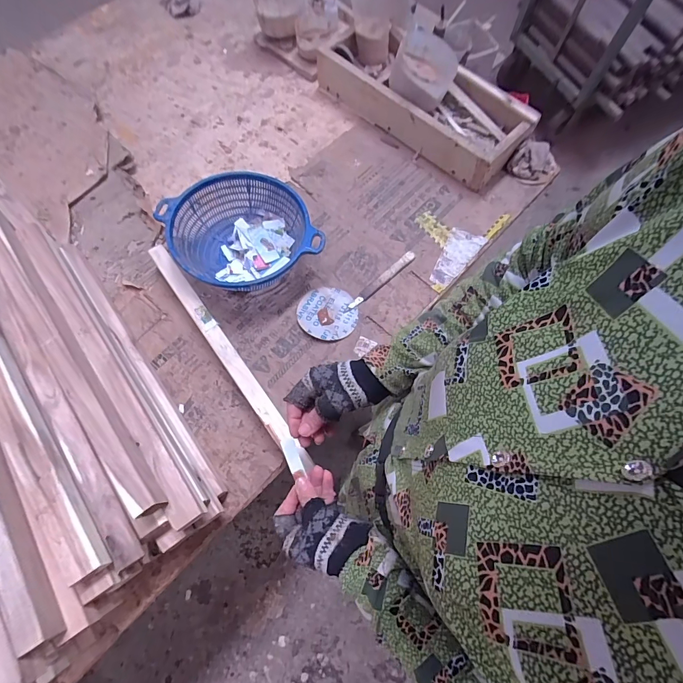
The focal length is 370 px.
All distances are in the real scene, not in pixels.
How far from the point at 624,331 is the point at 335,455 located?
4.243 feet

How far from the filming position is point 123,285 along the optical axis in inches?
29.24

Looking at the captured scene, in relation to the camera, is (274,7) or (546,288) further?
(274,7)

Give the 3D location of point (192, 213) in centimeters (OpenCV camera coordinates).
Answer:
(-29.6, -25.0, 75.4)

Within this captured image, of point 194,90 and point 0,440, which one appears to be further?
point 194,90

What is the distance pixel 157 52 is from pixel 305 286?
88.2 centimetres

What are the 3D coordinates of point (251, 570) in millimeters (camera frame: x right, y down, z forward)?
(-310, 806, 1239)

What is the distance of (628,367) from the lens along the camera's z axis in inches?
7.57

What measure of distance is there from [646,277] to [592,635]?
0.611 feet

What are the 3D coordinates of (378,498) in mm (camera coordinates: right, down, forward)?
(43, 183, 411)

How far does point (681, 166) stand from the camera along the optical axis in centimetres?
20.3

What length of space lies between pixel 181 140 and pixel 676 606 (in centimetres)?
111.0

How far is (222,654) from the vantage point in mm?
1142

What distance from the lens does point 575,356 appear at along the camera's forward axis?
219 mm

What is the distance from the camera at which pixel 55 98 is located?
0.947 metres

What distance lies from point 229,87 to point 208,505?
1034 mm

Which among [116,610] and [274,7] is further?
[274,7]

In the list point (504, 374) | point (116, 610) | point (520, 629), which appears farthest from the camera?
point (116, 610)

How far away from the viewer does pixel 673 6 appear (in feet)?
4.863

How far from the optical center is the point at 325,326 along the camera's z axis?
0.707 meters

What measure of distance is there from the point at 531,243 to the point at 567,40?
211.3cm

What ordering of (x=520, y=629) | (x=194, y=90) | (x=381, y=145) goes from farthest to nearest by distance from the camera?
(x=194, y=90), (x=381, y=145), (x=520, y=629)

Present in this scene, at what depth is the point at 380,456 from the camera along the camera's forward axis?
42.9 centimetres
